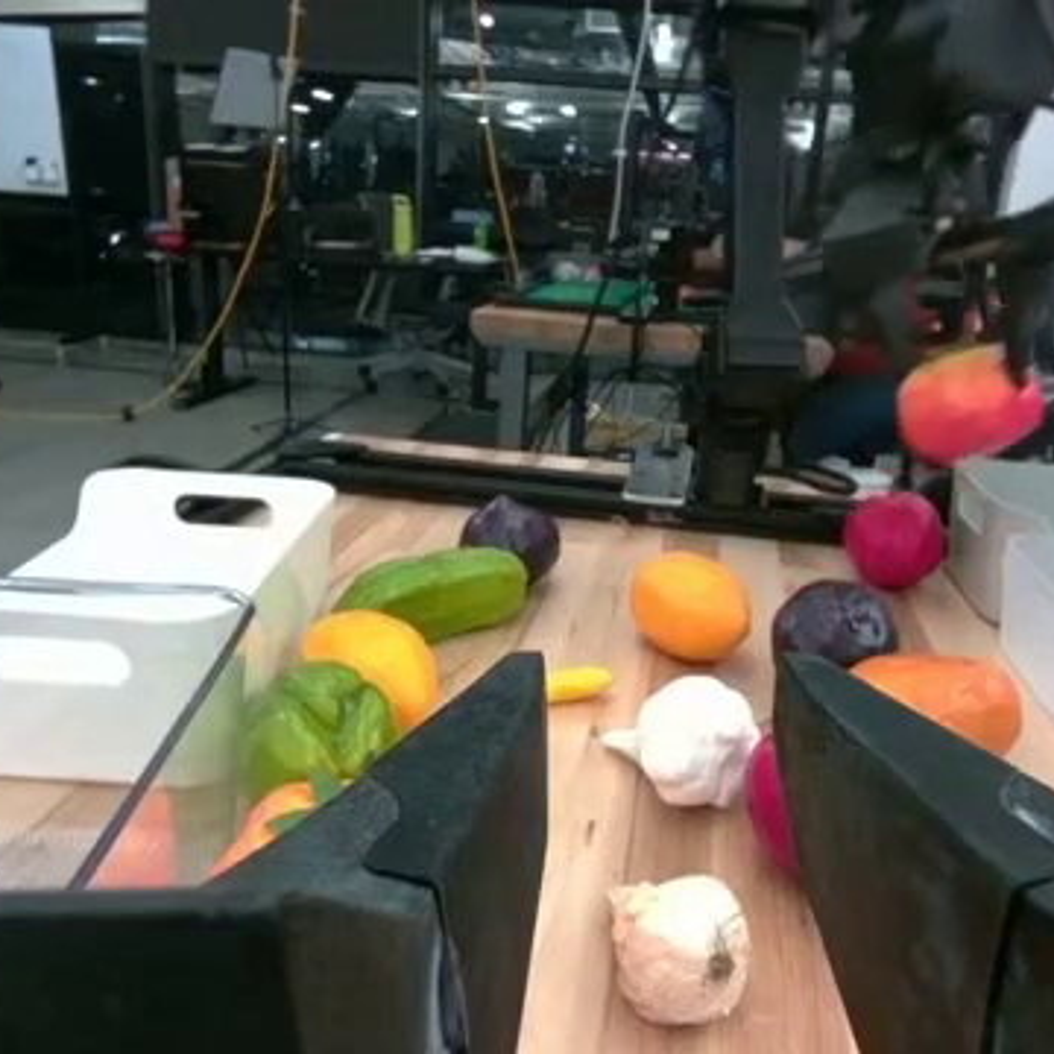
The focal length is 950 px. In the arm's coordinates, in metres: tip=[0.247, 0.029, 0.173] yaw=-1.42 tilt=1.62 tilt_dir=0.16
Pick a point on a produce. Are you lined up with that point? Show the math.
Produce: pixel (677, 920)
Going straight down, the gripper lands: below the picture
Offset right in the picture ≈ 0.034 m
Offset up in the picture ≈ 0.150 m
Picture right, in the arm's axes = (cos(yaw), sin(yaw)) = (cos(-1.42), sin(-1.42)) = (0.150, -0.989)
Picture up, in the arm's axes = (-sin(yaw), cos(yaw)) = (0.989, 0.150)
Move = offset right × picture right + offset up × picture up = 0.034 × (0.150, -0.989) + 0.150 × (0.989, 0.150) = (0.153, -0.011) m
Target = tip + move = (0.247, 0.029) + (0.153, -0.011) = (0.400, 0.018) m
Length of the move = √(0.153² + (-0.011)²) = 0.153 m
Lined up (within 0.02 m)? 0.153 ≥ 0.02, so no
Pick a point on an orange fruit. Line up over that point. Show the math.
Orange fruit: pixel (692, 610)
Going straight down, the gripper lands: below the picture
Offset right in the picture ≈ 0.064 m
Offset up in the picture ≈ 0.391 m
Picture right, in the arm's axes = (cos(yaw), sin(yaw)) = (cos(-1.42), sin(-1.42)) = (0.150, -0.989)
Picture up, in the arm's axes = (-sin(yaw), cos(yaw)) = (0.989, 0.150)
Move = offset right × picture right + offset up × picture up = 0.064 × (0.150, -0.989) + 0.391 × (0.989, 0.150) = (0.396, -0.005) m
Target = tip + move = (0.247, 0.029) + (0.396, -0.005) = (0.643, 0.024) m
Length of the move = √(0.396² + (-0.005)²) = 0.396 m
Lined up to begin with (within 0.02 m)? 0.396 ≥ 0.02, so no
